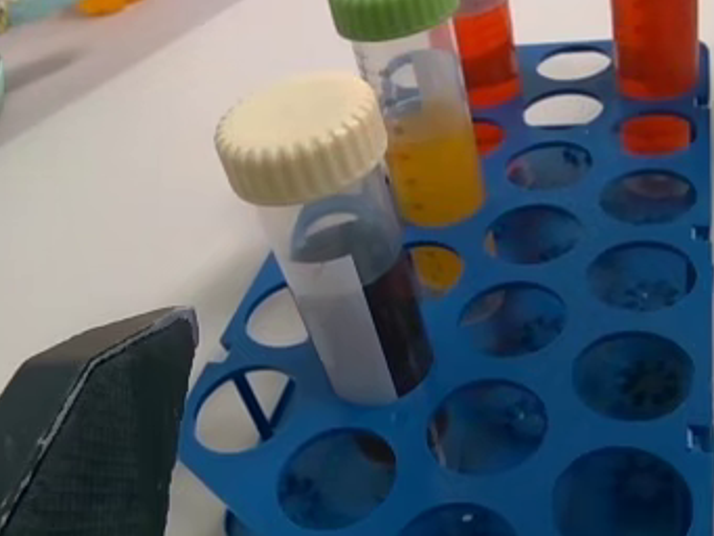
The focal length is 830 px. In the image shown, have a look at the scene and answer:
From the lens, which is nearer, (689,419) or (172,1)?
(689,419)

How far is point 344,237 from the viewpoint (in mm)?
170

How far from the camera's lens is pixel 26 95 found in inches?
21.45

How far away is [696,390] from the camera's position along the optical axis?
0.175 metres

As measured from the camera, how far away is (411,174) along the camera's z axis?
0.241m

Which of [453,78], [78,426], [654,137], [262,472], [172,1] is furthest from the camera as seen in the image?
[172,1]

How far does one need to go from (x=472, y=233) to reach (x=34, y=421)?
0.183m

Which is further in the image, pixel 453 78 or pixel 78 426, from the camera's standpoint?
pixel 453 78

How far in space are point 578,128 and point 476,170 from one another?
4.7 cm

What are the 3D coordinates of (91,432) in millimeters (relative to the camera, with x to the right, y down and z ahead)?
(-23, 14, 74)

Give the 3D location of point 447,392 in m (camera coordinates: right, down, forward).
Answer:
(0.021, 0.029, 0.193)

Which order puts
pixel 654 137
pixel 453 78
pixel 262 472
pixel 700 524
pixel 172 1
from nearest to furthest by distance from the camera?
pixel 700 524 < pixel 262 472 < pixel 453 78 < pixel 654 137 < pixel 172 1

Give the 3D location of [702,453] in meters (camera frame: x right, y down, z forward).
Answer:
(0.070, 0.037, 0.163)

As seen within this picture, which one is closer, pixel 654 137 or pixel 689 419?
pixel 689 419

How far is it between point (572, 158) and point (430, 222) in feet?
0.179

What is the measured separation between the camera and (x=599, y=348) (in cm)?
19.5

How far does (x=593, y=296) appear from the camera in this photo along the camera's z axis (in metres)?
0.206

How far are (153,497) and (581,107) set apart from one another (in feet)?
0.859

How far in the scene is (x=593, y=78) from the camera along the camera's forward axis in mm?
294

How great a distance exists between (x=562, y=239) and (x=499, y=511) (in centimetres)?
9.9

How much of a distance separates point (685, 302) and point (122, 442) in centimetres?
15.6

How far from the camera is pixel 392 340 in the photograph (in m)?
0.186

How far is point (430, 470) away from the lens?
0.176 m
